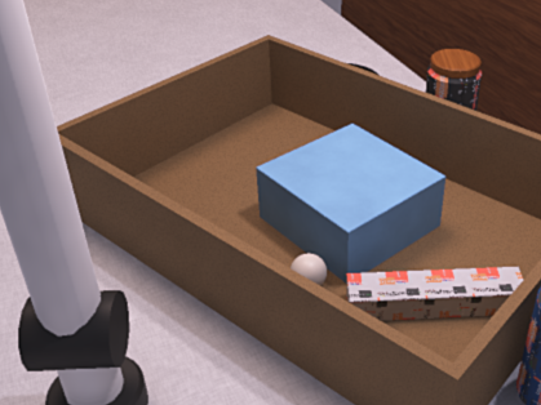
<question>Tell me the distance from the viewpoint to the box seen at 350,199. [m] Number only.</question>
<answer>0.811</answer>
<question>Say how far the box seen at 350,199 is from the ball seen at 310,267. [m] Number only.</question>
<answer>0.096</answer>
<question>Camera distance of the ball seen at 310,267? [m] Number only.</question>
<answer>0.782</answer>
